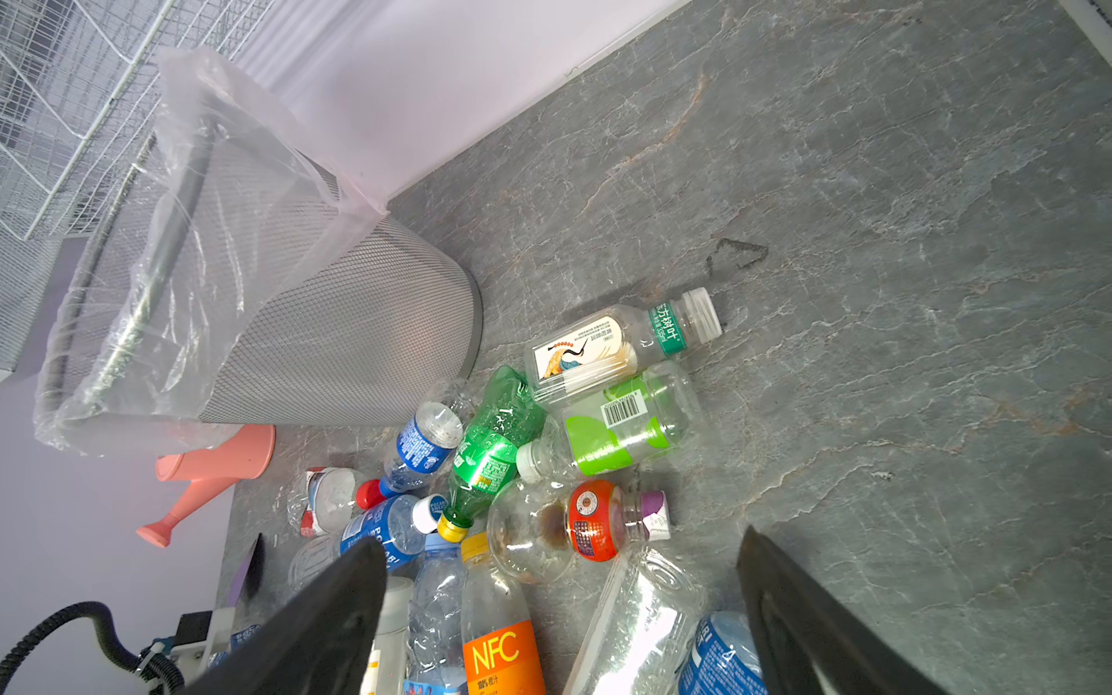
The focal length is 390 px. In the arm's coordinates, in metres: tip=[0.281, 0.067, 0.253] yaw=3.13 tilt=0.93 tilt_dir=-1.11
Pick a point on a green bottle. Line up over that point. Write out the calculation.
Green bottle: pixel (507, 423)
Where the gripper would land: (726, 501)
Error right in the picture ≈ -0.173 m
Error up in the picture ≈ 0.061 m
Picture right, in the arm's axes = (cos(yaw), sin(yaw)) = (cos(3.13), sin(3.13)) = (-1.000, 0.012)
Picture up, in the arm's axes = (-sin(yaw), cos(yaw)) = (-0.012, -1.000)
Move = error right × picture right + error up × picture up = -0.173 × (-1.000, 0.012) + 0.061 × (-0.012, -1.000) = (0.172, -0.063) m
Target = tip + move = (0.281, 0.067) + (0.172, -0.063) = (0.453, 0.004) m
Length of the move = √(0.172² + (-0.063)²) = 0.183 m
Lined up before moving (within 0.02 m)? 0.183 ≥ 0.02, so no
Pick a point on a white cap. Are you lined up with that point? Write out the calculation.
White cap: pixel (697, 300)
Where the gripper would land: (726, 501)
Error right in the picture ≈ 0.003 m
Error up in the picture ≈ 0.138 m
Picture right, in the arm's axes = (cos(yaw), sin(yaw)) = (cos(3.13), sin(3.13)) = (-1.000, 0.012)
Picture up, in the arm's axes = (-sin(yaw), cos(yaw)) = (-0.012, -1.000)
Move = error right × picture right + error up × picture up = 0.003 × (-1.000, 0.012) + 0.138 × (-0.012, -1.000) = (-0.005, -0.138) m
Target = tip + move = (0.281, 0.067) + (-0.005, -0.138) = (0.276, -0.071) m
Length of the move = √((-0.005)² + (-0.138)²) = 0.138 m
Lined up (within 0.02 m)? 0.138 ≥ 0.02, so no
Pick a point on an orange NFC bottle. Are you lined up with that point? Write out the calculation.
Orange NFC bottle: pixel (500, 643)
Where the gripper would land: (726, 501)
Error right in the picture ≈ -0.173 m
Error up in the picture ≈ -0.097 m
Picture right, in the arm's axes = (cos(yaw), sin(yaw)) = (cos(3.13), sin(3.13)) = (-1.000, 0.012)
Picture up, in the arm's axes = (-sin(yaw), cos(yaw)) = (-0.012, -1.000)
Move = error right × picture right + error up × picture up = -0.173 × (-1.000, 0.012) + (-0.097) × (-0.012, -1.000) = (0.174, 0.095) m
Target = tip + move = (0.281, 0.067) + (0.174, 0.095) = (0.455, 0.162) m
Length of the move = √(0.174² + 0.095²) = 0.198 m
Lined up (within 0.02 m)? 0.198 ≥ 0.02, so no
